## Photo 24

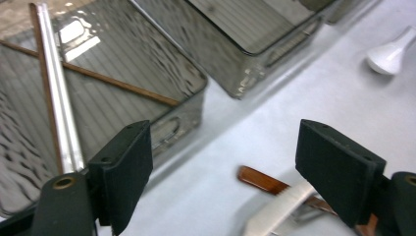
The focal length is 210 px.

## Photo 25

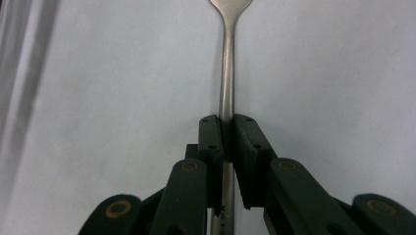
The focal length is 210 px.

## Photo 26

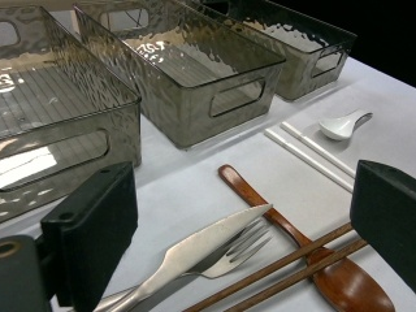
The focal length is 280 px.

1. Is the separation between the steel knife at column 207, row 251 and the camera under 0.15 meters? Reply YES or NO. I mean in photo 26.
NO
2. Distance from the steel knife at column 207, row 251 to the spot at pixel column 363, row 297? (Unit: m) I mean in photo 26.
0.115 meters
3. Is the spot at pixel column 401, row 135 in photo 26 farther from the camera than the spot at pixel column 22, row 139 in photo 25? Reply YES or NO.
YES
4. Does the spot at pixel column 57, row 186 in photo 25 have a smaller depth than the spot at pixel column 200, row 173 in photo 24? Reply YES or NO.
YES
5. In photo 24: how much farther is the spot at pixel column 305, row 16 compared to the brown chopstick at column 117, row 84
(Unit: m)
0.069 meters
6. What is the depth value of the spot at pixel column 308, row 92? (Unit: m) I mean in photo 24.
0.256 meters
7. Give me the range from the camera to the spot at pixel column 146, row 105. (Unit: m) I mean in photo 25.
0.107 meters
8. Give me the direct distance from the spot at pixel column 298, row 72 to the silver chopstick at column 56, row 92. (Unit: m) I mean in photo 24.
0.277 meters
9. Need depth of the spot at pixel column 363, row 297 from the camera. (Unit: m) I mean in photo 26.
0.193 meters
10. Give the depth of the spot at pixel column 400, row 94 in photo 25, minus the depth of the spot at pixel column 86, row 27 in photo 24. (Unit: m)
-0.171 meters
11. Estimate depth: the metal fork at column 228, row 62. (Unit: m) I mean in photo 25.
0.101 meters
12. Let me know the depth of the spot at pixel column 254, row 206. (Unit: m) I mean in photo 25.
0.075 meters
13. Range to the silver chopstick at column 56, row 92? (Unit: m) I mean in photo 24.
0.221 meters
